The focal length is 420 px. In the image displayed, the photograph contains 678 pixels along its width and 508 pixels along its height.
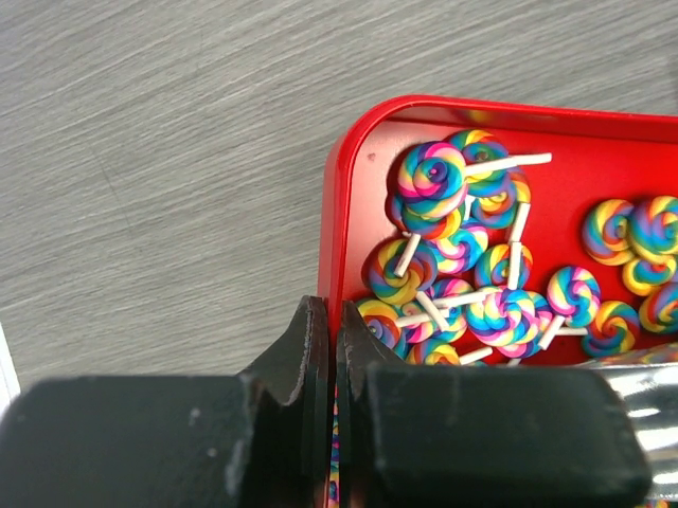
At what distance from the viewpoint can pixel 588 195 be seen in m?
0.167

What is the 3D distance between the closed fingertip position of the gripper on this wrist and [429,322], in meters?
0.041

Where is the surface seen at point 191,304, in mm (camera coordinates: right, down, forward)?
(-91, 29, 253)

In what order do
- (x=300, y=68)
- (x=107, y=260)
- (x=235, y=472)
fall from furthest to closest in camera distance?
(x=107, y=260), (x=300, y=68), (x=235, y=472)

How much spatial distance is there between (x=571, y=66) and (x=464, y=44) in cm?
5.3

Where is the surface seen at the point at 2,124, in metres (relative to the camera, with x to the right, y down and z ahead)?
(-0.225, -0.088, 0.274)

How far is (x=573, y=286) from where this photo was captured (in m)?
0.165

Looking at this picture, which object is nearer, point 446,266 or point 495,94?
point 446,266

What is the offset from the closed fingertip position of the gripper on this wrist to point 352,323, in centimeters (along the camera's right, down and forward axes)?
(0.7, 0.0, -3.5)

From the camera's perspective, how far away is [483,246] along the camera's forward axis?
0.533 feet

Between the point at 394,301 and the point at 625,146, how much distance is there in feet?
0.366

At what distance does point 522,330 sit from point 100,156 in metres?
0.261

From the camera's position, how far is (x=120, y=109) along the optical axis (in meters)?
0.255

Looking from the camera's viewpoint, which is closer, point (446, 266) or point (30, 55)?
point (446, 266)

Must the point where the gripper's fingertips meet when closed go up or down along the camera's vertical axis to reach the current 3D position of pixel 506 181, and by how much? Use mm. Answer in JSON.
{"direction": "up", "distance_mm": 47}

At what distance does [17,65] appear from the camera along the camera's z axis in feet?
0.882

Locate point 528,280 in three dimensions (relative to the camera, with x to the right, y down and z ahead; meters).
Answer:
(0.078, 0.010, 0.171)

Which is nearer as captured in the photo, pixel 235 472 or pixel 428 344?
pixel 235 472

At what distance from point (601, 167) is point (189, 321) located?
229mm

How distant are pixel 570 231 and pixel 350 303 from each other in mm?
100

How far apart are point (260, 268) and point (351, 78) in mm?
117

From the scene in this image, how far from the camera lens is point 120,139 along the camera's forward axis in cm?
25.6

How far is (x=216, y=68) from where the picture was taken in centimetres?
24.0

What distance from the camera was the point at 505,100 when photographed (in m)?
0.209

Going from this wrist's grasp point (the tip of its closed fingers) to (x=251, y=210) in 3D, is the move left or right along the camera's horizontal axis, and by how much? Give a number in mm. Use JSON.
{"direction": "left", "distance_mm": 48}

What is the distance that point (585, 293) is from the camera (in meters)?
0.166

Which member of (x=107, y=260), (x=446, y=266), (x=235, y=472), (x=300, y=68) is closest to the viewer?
(x=235, y=472)
